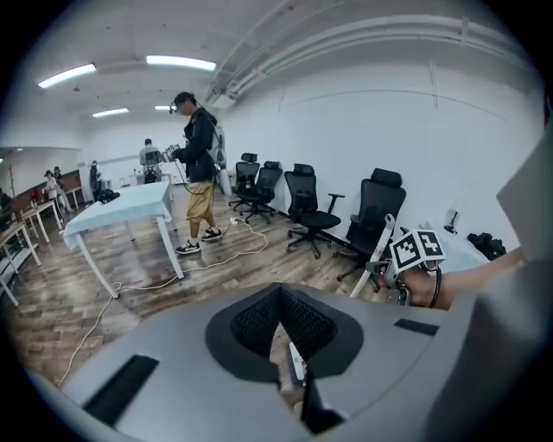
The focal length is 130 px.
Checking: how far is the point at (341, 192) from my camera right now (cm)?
168.2 centimetres

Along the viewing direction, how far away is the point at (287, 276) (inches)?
48.3 inches

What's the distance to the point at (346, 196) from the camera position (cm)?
163.8 centimetres

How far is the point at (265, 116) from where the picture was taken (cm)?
244.1 centimetres

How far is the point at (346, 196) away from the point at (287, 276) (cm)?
128.5 centimetres

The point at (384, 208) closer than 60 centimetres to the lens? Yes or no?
no

